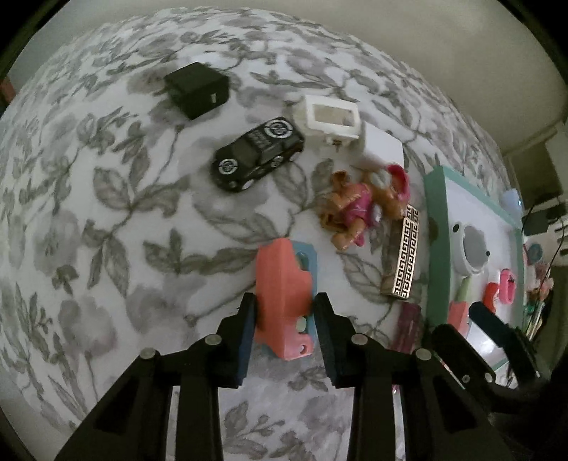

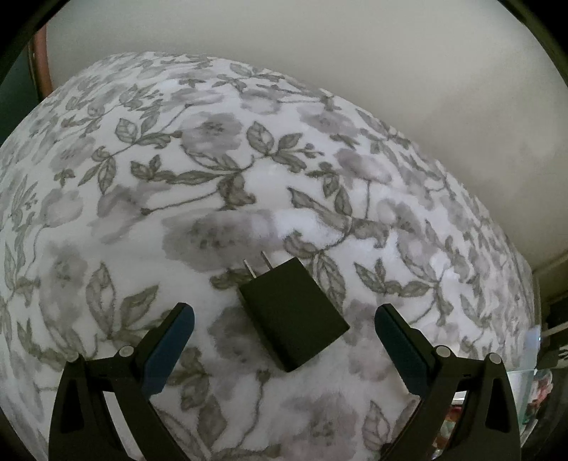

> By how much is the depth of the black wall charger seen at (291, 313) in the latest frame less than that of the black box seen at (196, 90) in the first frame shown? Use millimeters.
22 mm
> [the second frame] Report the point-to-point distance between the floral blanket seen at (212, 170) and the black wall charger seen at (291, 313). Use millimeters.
124 mm
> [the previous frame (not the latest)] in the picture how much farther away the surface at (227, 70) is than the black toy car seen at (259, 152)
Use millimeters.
39 mm
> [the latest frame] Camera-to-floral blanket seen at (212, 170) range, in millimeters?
161 mm
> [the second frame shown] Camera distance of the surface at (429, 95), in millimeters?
225 mm
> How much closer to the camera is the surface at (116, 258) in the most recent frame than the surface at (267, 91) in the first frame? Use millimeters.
58 mm
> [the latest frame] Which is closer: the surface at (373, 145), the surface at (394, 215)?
the surface at (394, 215)
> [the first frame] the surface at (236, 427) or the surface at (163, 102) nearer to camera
the surface at (236, 427)
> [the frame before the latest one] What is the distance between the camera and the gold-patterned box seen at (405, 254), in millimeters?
152 mm
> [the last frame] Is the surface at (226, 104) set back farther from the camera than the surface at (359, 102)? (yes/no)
no
